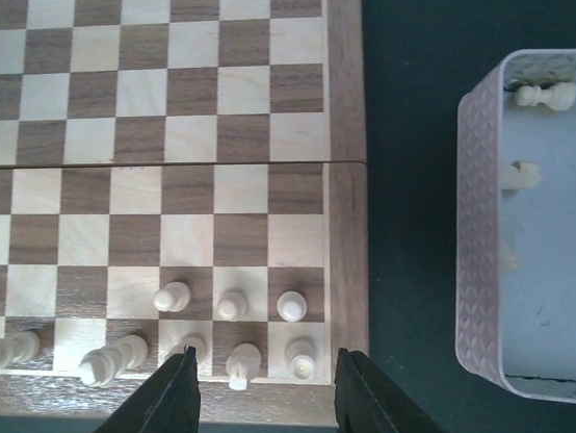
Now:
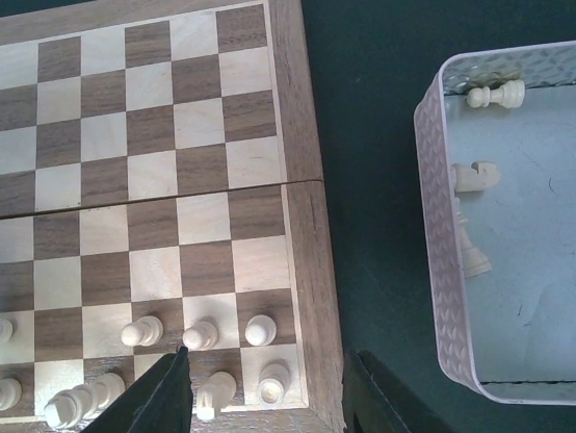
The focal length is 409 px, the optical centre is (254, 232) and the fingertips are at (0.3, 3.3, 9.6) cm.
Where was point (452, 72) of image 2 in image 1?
[509, 67]
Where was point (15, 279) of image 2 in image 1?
[38, 231]
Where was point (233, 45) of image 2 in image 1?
[286, 11]
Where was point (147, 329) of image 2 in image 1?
[178, 295]
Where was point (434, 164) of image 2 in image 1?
[479, 159]
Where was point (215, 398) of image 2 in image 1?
[249, 369]
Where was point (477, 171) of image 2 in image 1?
[519, 170]
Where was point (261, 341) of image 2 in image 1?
[297, 318]
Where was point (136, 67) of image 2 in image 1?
[181, 22]
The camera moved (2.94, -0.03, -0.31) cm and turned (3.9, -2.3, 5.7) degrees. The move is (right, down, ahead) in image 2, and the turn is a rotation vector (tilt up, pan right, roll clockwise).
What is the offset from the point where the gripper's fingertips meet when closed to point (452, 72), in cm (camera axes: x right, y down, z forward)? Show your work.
Match in image 1: (509, 67)
Lens distortion: small
Without the rotation = (509, 67) rotated by (-3.9, 2.3, -5.7) degrees = (509, 70)
Shift in x = 509 − 452 = 57 px
Pixels from centre = 509 − 254 = 255 px
Depth = (focal length × move right − pixels from centre × move ahead) / shift = (409 × 2.94 − 255 × (-0.31)) / 57 = (1202.46 − (-79.05)) / 57 = 1281.51 / 57 = 22.5 cm
Right of the camera ≈ 11.1 cm
Down from the camera ≈ -8.9 cm
Offset = (right, down, depth) − fingertips = (11.1, -8.9, 22.5) − (0.3, 3.3, 9.6) = (10.8, -12.2, 12.9) cm
Would the fingertips close on that exact spot? no
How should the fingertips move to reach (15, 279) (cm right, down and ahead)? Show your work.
Match in image 1: (38, 231)
Lens distortion: small
Without the rotation = (38, 231) rotated by (-3.9, 2.3, -5.7) degrees = (60, 279)
Shift in x = 60 − 15 = 45 px
Pixels from centre = 60 − 254 = -194 px
Depth = (focal length × move right − pixels from centre × move ahead) / shift = (409 × 2.94 − (-194) × (-0.31)) / 45 = (1202.46 − 60.14) / 45 = 1142.32 / 45 = 25.4 cm
Right of the camera ≈ -15.1 cm
Down from the camera ≈ 3.0 cm
Offset = (right, down, depth) − fingertips = (-15.1, 3.0, 25.4) − (0.3, 3.3, 9.6) = (-15.4, -0.3, 15.8) cm
Would the fingertips close on that exact spot? no
